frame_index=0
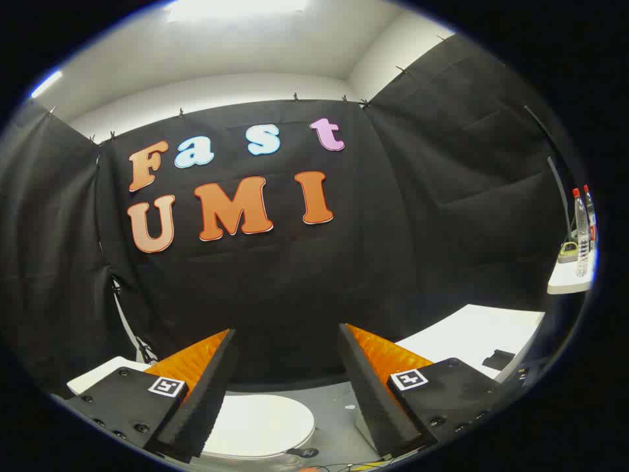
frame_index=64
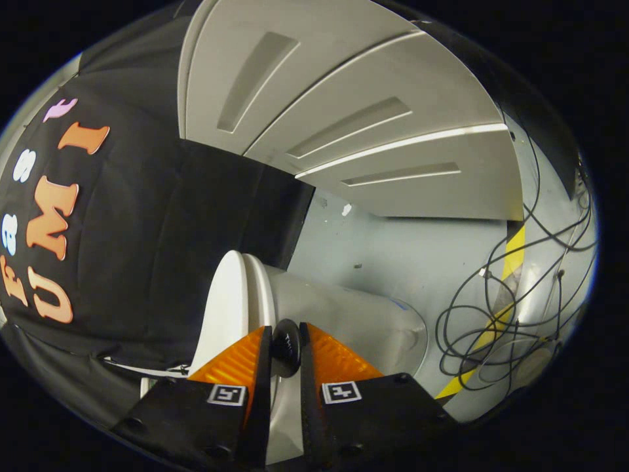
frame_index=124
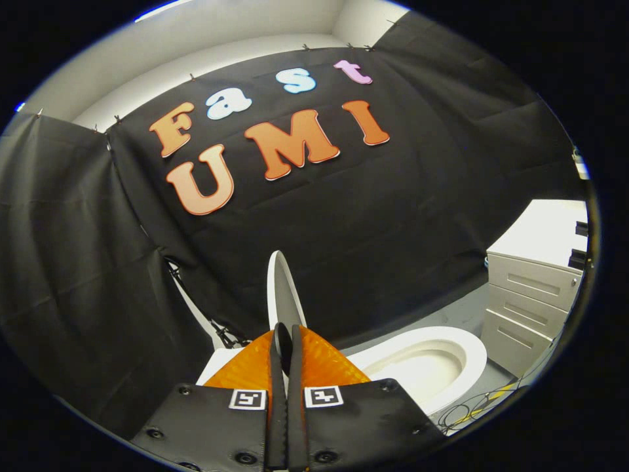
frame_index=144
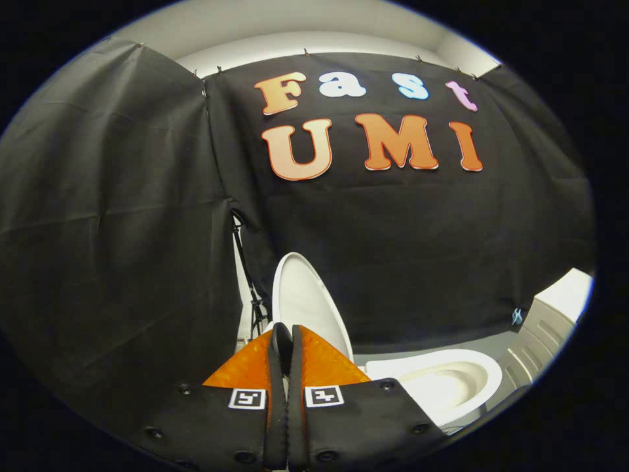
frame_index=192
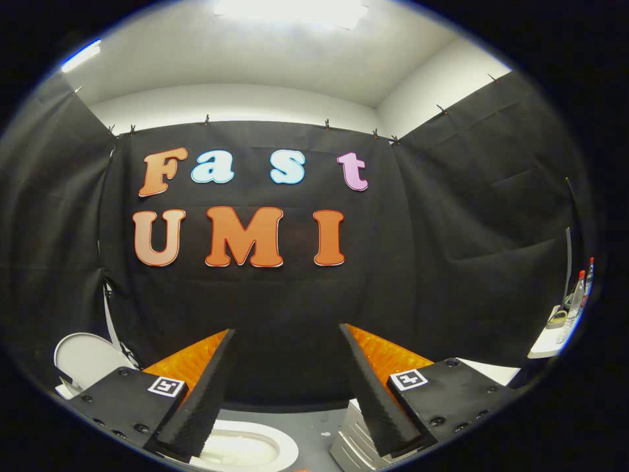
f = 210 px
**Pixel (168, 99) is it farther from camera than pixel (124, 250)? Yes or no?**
Yes.

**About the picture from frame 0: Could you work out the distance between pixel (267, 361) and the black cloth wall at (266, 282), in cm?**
63.7

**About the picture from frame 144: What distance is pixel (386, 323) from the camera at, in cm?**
121.3

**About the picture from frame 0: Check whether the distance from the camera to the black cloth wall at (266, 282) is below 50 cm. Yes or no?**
No.

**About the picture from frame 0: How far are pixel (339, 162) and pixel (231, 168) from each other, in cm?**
63.7

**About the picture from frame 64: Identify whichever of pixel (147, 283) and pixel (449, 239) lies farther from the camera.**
pixel (147, 283)

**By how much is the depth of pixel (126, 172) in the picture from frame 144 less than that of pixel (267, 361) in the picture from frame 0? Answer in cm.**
63.2

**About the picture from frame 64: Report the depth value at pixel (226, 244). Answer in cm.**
109.7

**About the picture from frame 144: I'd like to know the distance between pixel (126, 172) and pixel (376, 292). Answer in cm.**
136.5

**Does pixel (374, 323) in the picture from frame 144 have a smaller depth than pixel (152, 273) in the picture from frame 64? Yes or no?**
No.

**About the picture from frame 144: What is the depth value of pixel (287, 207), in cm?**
113.0

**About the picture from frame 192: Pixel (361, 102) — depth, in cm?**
211.7

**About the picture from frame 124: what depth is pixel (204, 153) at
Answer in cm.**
95.2

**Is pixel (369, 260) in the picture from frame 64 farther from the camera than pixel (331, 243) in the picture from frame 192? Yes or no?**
No.

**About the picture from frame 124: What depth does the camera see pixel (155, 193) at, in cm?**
98.5

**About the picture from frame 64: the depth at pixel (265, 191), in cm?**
114.8

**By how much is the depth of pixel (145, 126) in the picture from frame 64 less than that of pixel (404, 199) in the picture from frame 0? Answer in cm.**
66.5

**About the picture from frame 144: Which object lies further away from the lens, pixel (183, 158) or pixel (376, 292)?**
pixel (376, 292)

